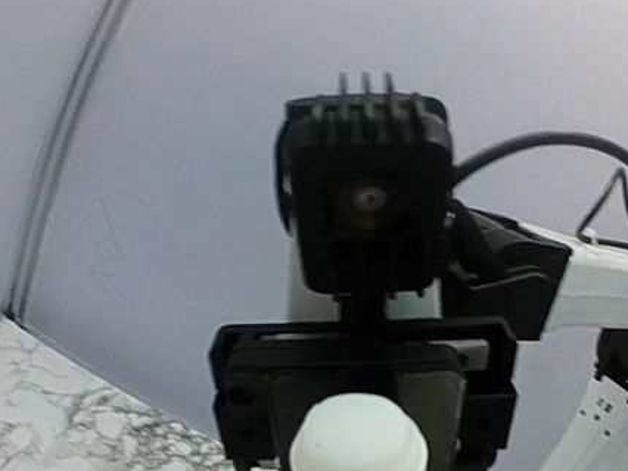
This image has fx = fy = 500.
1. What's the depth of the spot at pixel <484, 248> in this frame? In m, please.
0.231m from the camera.
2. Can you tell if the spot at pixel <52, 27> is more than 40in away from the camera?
nope
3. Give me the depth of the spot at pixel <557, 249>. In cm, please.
Close to 24.3cm.
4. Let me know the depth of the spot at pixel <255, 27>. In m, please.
Roughly 0.628m from the viewpoint.
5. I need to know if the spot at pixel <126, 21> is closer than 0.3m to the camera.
nope
